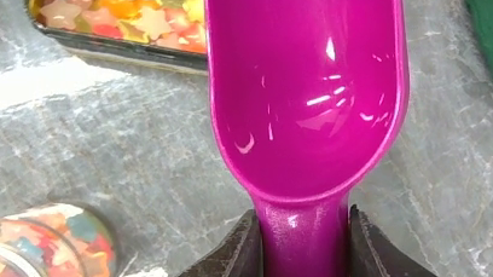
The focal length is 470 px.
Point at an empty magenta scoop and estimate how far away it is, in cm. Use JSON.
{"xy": [305, 50], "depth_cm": 15.2}
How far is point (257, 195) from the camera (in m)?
0.133
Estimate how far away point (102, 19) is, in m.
0.290
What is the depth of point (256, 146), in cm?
14.6
